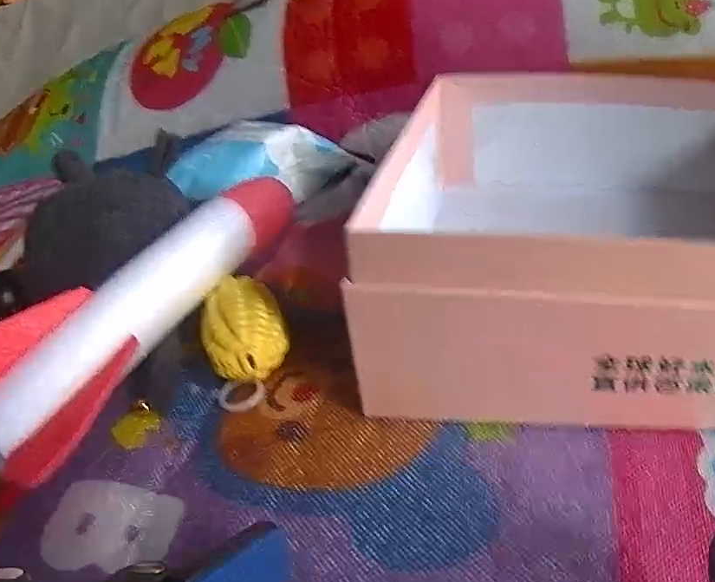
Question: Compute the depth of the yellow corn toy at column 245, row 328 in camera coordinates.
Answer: 0.222 m

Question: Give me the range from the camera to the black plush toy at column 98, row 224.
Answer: 0.252 m

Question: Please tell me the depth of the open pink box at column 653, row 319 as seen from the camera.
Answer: 0.169 m

